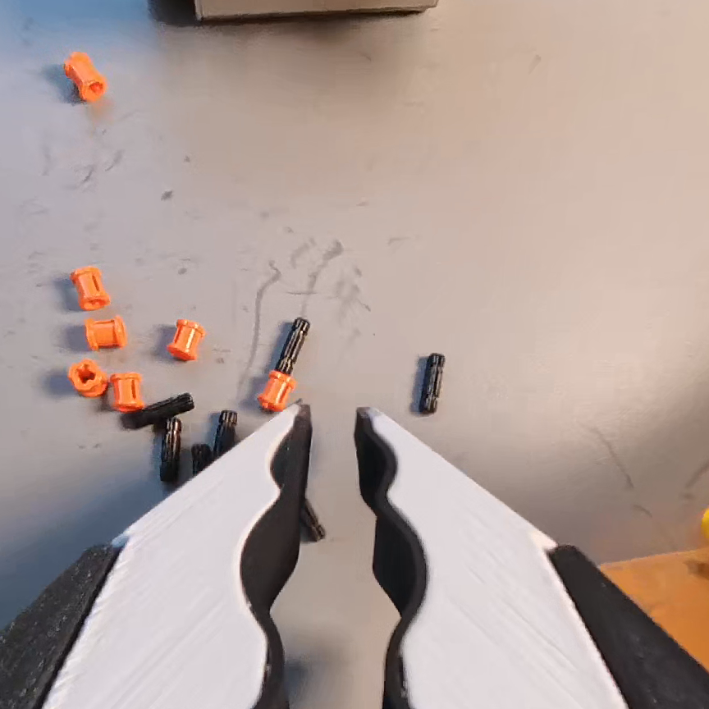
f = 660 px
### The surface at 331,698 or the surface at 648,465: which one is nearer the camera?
the surface at 331,698

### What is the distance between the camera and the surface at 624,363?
~18.6 cm

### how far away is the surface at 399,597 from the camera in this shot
~10.1 cm

